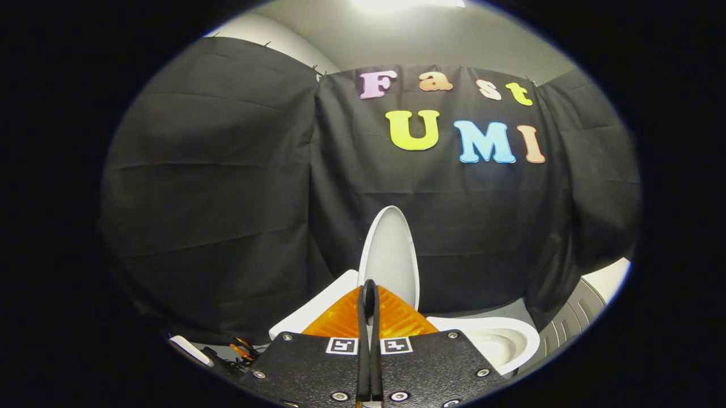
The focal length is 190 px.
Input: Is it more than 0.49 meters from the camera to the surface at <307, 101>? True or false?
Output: true
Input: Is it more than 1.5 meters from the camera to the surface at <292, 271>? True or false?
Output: false
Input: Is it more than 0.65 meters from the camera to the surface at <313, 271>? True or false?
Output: true
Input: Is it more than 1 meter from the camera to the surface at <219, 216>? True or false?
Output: false
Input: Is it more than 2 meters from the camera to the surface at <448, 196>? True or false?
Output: false
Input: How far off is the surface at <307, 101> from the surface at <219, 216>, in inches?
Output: around 39.7 inches
